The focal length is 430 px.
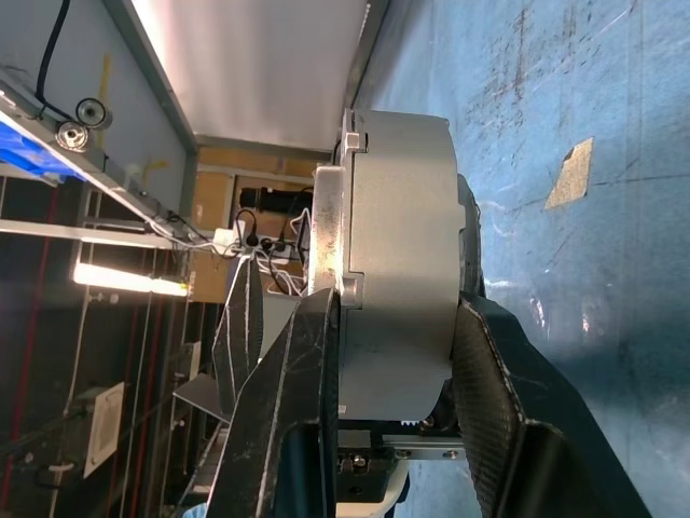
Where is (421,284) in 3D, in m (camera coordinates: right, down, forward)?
(0.017, 0.005, 0.087)

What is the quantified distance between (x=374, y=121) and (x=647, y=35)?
11.7 centimetres

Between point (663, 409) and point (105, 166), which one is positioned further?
point (105, 166)

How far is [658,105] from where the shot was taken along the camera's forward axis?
0.456 ft

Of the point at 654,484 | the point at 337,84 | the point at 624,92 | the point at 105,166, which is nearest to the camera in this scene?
the point at 654,484

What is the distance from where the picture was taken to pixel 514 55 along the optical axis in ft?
0.78

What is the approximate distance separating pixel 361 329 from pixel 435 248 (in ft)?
0.07

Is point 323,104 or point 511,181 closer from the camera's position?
point 511,181

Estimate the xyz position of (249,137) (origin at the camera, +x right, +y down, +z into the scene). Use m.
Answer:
(-0.248, -0.342, 1.168)

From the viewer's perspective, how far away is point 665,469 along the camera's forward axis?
122 mm

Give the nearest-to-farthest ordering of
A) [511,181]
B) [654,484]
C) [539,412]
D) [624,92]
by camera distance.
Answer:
[539,412], [654,484], [624,92], [511,181]

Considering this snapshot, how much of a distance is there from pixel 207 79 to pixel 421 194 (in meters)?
0.97

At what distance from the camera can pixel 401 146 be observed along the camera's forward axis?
3.82 inches

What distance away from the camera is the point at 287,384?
0.07 m

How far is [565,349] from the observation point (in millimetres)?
169

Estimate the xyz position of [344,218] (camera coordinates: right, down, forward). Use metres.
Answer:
(0.001, -0.009, 0.089)

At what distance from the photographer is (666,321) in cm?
12.7

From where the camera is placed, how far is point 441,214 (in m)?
0.09

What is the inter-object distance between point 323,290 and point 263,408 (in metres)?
0.03

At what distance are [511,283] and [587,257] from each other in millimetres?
53

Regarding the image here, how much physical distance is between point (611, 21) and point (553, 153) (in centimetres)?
5.4

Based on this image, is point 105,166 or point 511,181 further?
point 105,166

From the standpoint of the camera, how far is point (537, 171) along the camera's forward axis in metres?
0.20
